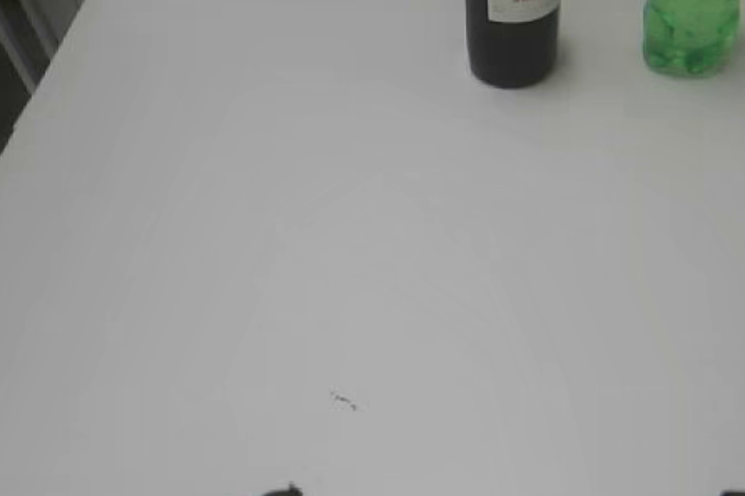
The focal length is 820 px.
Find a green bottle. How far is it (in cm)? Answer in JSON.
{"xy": [692, 9], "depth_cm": 49.1}
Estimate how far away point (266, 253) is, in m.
0.43
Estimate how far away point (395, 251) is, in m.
0.43
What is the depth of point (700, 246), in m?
0.43
